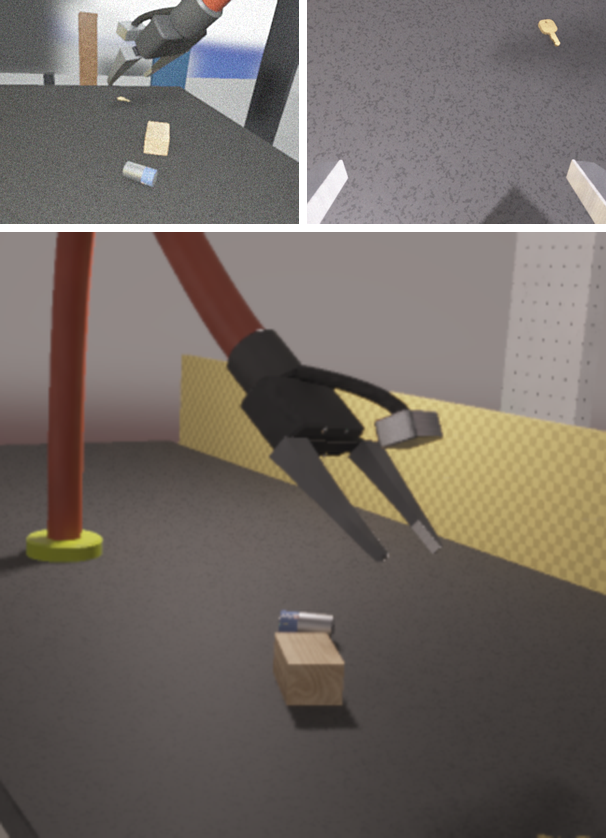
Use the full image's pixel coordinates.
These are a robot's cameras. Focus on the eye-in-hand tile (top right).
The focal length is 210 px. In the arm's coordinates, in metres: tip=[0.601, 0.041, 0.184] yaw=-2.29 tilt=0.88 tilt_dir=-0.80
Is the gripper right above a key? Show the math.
Key: at (549, 30)
Spot straight below the gripper: (443, 186)
Error right in the image ~ 0.139 m
Error up in the image ~ 0.201 m
Image right, in the arm's axes = (cos(yaw), sin(yaw)) = (cos(-2.29), sin(-2.29)) = (-0.659, -0.752)
Image up, in the arm's axes = (-sin(yaw), cos(yaw)) = (0.752, -0.659)
Move = error right * image right + error up * image up = 0.139 * (-0.659, -0.752) + 0.201 * (0.752, -0.659) = (0.060, -0.237) m
New position = tip + move = (0.601, 0.041) + (0.060, -0.237) = (0.661, -0.196) m
Distance to move = sqrt(0.060**2 + (-0.237)**2) = 0.244 m
Lined up (within 0.02 m)? 0.244 >= 0.02, so no
